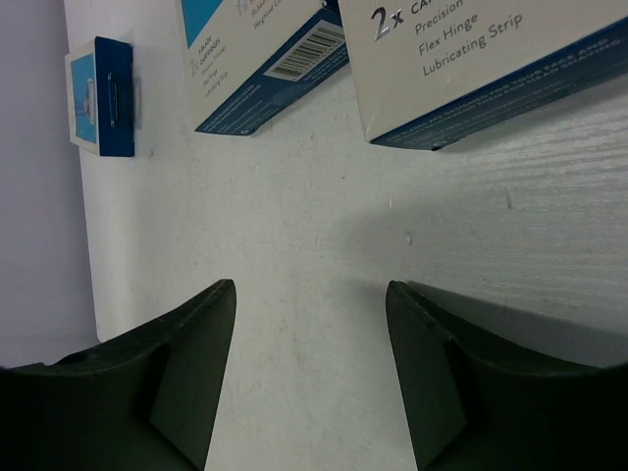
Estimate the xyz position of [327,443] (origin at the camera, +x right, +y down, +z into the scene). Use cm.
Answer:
(0.8, 10.7, 19.6)

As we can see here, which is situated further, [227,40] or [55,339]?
[55,339]

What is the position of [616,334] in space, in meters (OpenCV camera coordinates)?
(0.078, 0.025, 0.097)

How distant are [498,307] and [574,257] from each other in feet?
0.089

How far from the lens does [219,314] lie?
126 millimetres

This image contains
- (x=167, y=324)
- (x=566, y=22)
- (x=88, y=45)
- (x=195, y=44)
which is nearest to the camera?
(x=566, y=22)

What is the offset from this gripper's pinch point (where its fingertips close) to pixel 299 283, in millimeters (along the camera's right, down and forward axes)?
(-3, 7, 52)

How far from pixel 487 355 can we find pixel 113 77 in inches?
16.66

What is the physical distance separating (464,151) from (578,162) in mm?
33

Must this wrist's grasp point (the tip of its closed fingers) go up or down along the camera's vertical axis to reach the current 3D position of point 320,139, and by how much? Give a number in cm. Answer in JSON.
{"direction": "up", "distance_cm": 6.2}

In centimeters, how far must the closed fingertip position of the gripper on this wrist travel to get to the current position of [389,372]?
5.3

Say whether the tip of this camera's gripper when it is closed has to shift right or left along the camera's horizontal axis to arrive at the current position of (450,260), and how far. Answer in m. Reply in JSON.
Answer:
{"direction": "right", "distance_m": 0.050}

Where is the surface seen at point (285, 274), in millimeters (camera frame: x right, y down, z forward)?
(-15, 22, 211)

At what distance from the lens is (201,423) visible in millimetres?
107

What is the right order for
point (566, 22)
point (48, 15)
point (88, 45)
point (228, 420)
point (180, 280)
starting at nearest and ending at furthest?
point (566, 22)
point (228, 420)
point (180, 280)
point (88, 45)
point (48, 15)

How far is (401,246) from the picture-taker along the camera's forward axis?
148 mm

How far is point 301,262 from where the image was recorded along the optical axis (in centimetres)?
19.8

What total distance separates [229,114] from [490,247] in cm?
13.5

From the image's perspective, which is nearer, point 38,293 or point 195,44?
point 195,44

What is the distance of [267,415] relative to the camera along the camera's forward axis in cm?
24.1

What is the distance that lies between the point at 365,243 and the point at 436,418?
8.3 centimetres

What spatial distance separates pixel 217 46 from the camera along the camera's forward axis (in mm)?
176

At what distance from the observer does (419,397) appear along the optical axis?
104mm

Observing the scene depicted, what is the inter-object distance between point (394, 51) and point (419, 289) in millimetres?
83

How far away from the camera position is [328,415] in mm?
193

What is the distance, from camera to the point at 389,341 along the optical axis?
0.516 ft

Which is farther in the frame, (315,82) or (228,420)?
(228,420)
